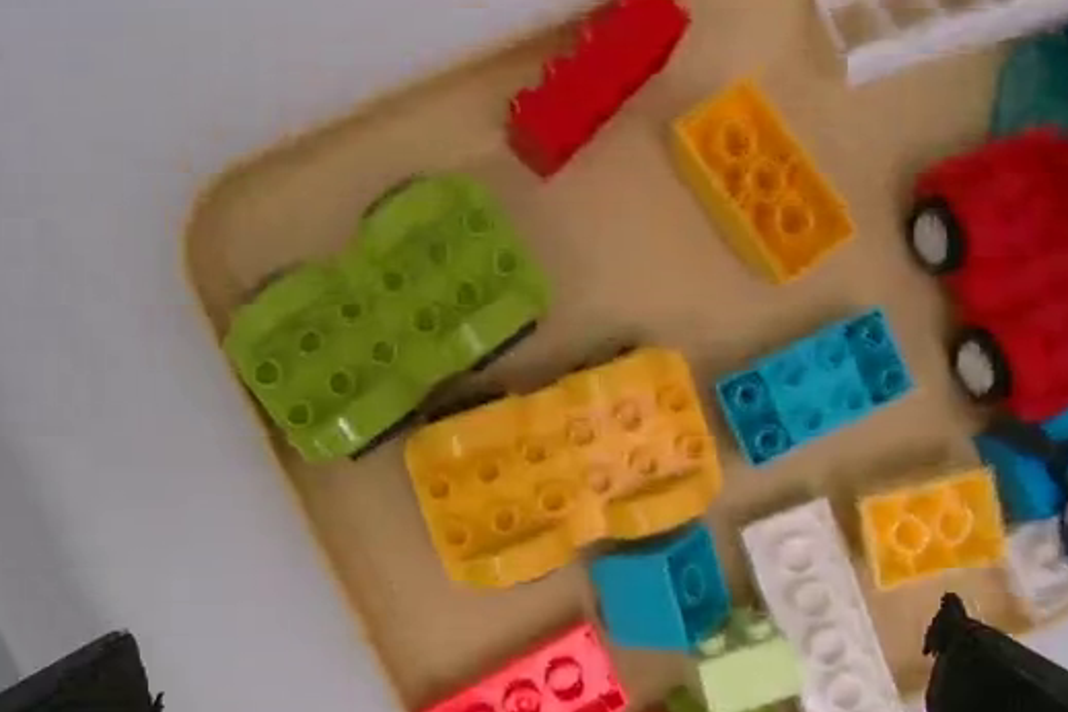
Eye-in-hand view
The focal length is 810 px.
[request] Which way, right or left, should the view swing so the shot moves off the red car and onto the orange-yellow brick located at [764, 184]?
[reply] Left
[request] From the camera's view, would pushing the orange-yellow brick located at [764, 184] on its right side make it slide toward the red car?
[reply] No
